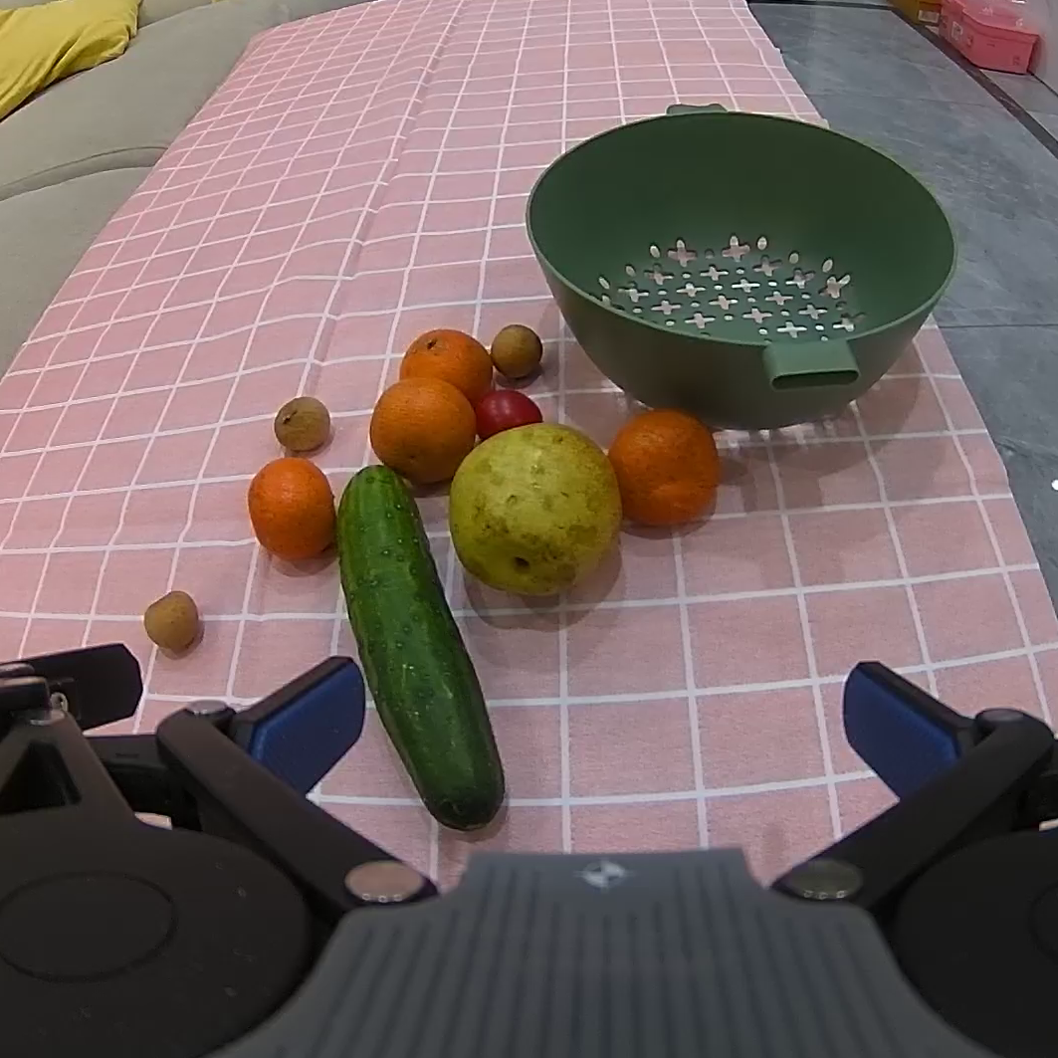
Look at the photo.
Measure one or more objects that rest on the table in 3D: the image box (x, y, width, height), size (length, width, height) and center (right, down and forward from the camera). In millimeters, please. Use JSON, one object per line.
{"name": "yellow-green round fruit", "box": [449, 423, 173, 173], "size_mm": [60, 48, 62], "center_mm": [4, 2, 277]}
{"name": "orange fruit", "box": [248, 458, 87, 102], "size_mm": [36, 32, 39], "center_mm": [-98, -3, 312]}

